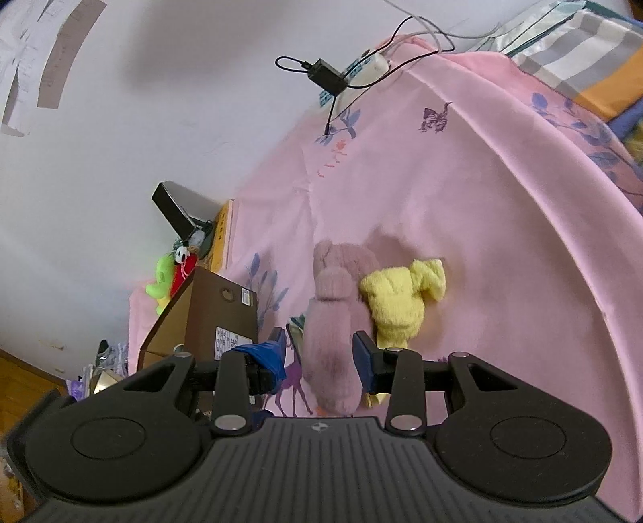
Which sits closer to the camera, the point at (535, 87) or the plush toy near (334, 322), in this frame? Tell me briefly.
The plush toy near (334, 322) is the nearer one.
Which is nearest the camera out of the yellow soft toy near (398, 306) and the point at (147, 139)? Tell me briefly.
The yellow soft toy near (398, 306), I think.
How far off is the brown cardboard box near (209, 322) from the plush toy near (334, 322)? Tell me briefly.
Straight line: 234 mm.
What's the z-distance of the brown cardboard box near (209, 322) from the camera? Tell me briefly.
It's about 369 mm away.
